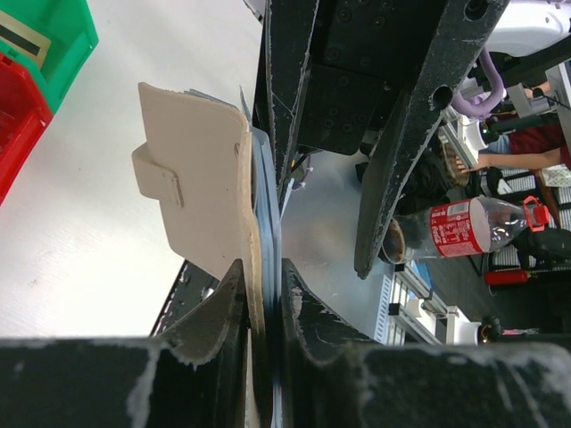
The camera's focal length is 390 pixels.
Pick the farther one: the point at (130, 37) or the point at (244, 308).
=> the point at (130, 37)
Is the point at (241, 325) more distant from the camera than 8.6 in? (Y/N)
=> N
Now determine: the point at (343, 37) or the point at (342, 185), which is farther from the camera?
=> the point at (342, 185)
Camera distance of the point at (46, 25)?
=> 16.7 in
